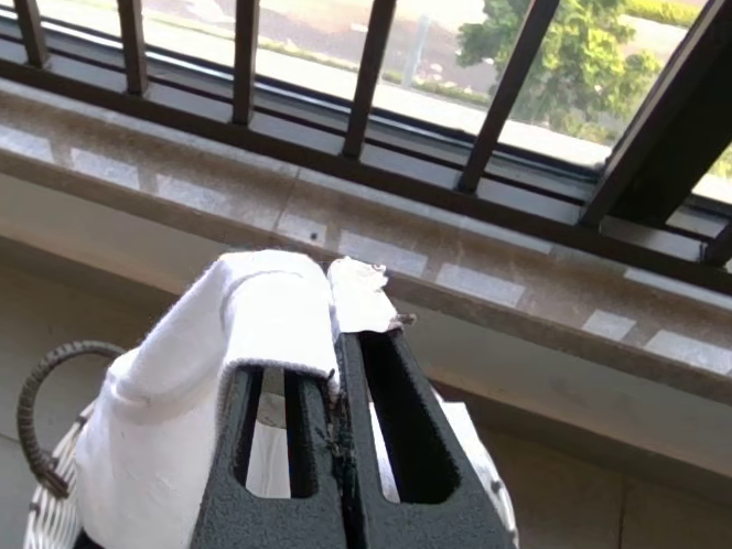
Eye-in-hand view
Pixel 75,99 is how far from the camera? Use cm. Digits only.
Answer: 82.1
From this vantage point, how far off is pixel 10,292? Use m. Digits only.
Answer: 0.985
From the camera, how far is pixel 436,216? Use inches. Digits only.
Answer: 33.0
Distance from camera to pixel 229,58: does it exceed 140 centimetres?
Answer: No.
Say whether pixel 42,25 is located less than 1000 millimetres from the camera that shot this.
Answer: Yes.
